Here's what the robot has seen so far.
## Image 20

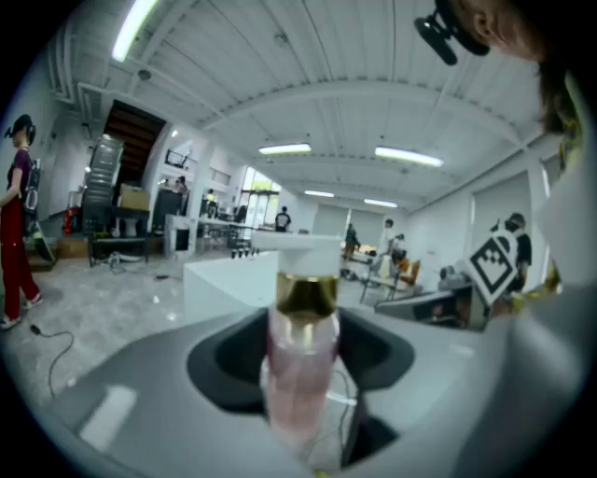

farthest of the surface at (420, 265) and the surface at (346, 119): surface at (420, 265)
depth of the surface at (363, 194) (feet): 14.6
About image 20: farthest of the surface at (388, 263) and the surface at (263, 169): surface at (263, 169)
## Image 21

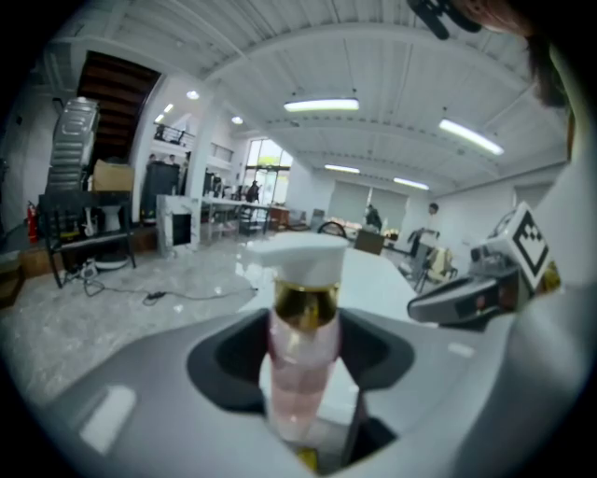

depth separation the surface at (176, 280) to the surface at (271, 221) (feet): 10.7
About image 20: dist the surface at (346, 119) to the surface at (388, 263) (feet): 8.3
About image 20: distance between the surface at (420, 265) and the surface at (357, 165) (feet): 11.0
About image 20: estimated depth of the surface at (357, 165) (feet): 9.2
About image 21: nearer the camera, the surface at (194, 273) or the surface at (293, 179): surface at (194, 273)
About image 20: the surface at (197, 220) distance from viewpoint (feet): 8.8
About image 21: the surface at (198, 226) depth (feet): 6.2
